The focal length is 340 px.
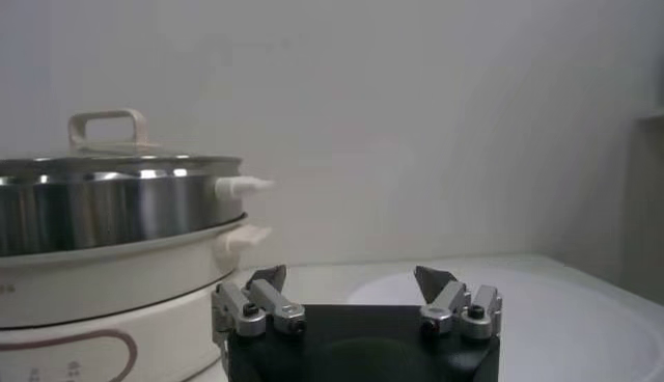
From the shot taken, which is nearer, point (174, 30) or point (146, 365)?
point (146, 365)

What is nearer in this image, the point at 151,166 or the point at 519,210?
the point at 151,166

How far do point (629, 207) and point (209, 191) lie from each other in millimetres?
823

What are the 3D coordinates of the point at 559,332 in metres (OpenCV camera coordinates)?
(0.242, 0.151, 0.363)

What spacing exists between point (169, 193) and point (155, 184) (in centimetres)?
1.4

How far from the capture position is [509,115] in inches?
26.98

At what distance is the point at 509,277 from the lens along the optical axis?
20.12 inches

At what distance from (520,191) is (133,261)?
69.6 cm

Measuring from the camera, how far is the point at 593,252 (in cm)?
71.2

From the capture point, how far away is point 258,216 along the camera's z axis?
717 mm

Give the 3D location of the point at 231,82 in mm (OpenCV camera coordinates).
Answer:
(-213, -225, 694)

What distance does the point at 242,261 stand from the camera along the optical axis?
0.727m

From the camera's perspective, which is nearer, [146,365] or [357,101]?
[146,365]

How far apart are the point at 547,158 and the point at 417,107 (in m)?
0.287

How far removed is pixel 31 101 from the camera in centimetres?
70.5

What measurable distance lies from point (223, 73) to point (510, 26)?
0.584m

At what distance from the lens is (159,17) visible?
68.7cm

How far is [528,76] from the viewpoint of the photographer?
67.6 cm

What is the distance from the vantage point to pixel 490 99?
68.3 cm

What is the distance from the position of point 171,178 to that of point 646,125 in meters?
0.870

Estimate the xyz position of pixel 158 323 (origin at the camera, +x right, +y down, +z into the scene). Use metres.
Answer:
(-0.154, 0.113, 0.292)
